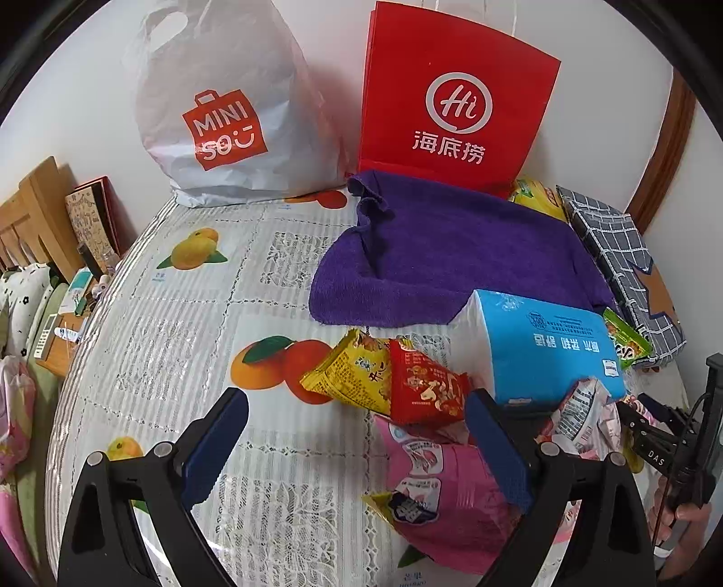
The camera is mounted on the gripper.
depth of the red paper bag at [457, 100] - 241 mm
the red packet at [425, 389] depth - 144 mm
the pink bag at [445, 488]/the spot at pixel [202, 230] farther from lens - the spot at pixel [202, 230]
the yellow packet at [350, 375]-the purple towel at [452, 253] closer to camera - the yellow packet
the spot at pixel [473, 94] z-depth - 230 mm
